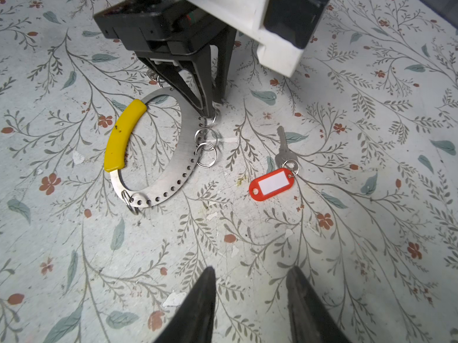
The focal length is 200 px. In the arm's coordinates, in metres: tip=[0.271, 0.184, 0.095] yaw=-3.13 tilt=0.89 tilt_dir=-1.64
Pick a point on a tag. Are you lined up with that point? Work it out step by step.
Tag: at (270, 184)
Spot straight below the gripper: (241, 268)
Gap right in the picture ≈ 0.028 m
Gap up in the picture ≈ 0.072 m
Picture right, in the arm's axes = (cos(yaw), sin(yaw)) = (cos(-3.13), sin(-3.13)) = (-1.000, -0.012)
Picture up, in the arm's axes = (-sin(yaw), cos(yaw)) = (0.012, -1.000)
Move = gap right × picture right + gap up × picture up = 0.028 × (-1.000, -0.012) + 0.072 × (0.012, -1.000) = (-0.027, -0.072) m
New position = tip + move = (0.271, 0.184) + (-0.027, -0.072) = (0.244, 0.112) m
Length of the move = √((-0.027)² + (-0.072)²) = 0.077 m
Lined up (within 0.02 m)? 0.077 ≥ 0.02, so no
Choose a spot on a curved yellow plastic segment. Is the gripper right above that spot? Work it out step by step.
Curved yellow plastic segment: at (114, 160)
Spot straight below the gripper: (241, 268)
Gap right in the picture ≈ -0.127 m
Gap up in the picture ≈ 0.091 m
Picture right, in the arm's axes = (cos(yaw), sin(yaw)) = (cos(-3.13), sin(-3.13)) = (-1.000, -0.012)
Picture up, in the arm's axes = (-sin(yaw), cos(yaw)) = (0.012, -1.000)
Move = gap right × picture right + gap up × picture up = -0.127 × (-1.000, -0.012) + 0.091 × (0.012, -1.000) = (0.128, -0.089) m
New position = tip + move = (0.271, 0.184) + (0.128, -0.089) = (0.399, 0.095) m
Length of the move = √(0.128² + (-0.089)²) = 0.156 m
Lined up (within 0.02 m)? 0.156 ≥ 0.02, so no
